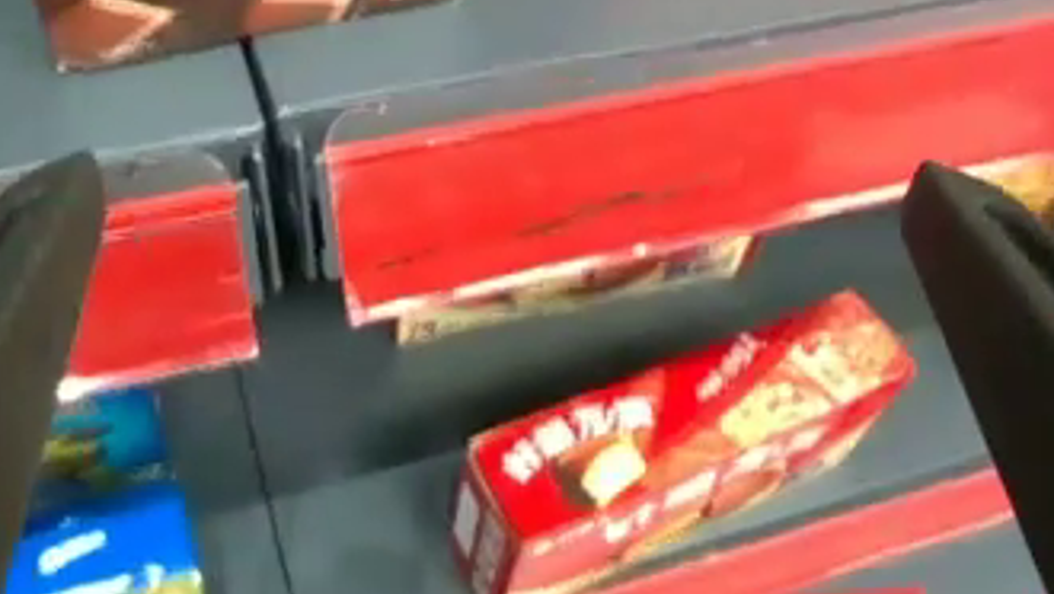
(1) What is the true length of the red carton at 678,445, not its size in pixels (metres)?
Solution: Probably 0.200 m.
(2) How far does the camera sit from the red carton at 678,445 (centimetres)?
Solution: Its depth is about 39.4 cm.
